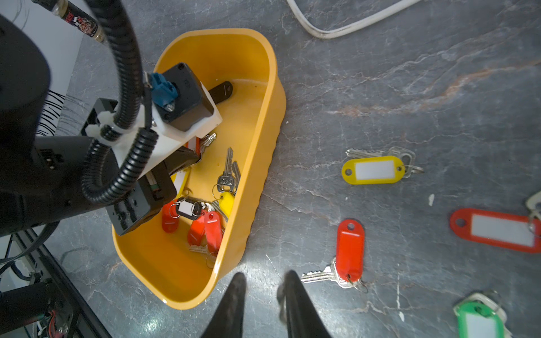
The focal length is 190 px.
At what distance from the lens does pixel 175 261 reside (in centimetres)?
22.0

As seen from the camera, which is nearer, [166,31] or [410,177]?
[410,177]

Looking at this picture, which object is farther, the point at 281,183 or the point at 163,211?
the point at 163,211

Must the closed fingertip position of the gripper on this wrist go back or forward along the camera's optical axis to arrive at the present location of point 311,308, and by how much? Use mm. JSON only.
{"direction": "back", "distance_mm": 26}

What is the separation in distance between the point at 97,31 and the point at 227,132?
0.449m

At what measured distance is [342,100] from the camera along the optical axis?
19.0cm

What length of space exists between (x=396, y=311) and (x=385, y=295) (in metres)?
0.013

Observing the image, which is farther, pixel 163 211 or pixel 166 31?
pixel 166 31

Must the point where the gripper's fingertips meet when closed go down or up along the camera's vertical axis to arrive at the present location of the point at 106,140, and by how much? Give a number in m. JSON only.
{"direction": "up", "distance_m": 0.067}

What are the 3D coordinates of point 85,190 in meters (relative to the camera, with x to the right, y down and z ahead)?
(-0.114, 0.013, 0.120)

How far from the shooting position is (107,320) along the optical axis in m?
0.303

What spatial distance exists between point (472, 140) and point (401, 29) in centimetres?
10.9

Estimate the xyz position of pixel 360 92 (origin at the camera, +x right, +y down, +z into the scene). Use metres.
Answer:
(0.092, -0.068, 0.183)

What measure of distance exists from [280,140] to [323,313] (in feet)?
0.531

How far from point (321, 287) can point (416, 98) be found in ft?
0.583

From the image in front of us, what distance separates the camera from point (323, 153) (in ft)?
0.628

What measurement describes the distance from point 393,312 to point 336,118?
6.39 inches

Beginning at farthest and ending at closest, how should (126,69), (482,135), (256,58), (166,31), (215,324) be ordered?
(166,31) → (256,58) → (482,135) → (126,69) → (215,324)

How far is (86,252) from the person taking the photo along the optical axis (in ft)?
1.162

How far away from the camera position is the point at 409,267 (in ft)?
0.494

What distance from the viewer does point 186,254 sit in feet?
0.768

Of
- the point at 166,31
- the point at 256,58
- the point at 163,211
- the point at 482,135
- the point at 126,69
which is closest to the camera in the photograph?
the point at 126,69

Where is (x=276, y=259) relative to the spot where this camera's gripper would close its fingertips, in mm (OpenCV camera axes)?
(11, 38, 102)

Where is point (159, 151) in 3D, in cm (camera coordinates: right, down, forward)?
(-8.3, -1.2, 14.8)

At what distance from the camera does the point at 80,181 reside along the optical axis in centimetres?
13.6

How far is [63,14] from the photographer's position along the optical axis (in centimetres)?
38.0

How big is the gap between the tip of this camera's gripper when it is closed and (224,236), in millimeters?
74
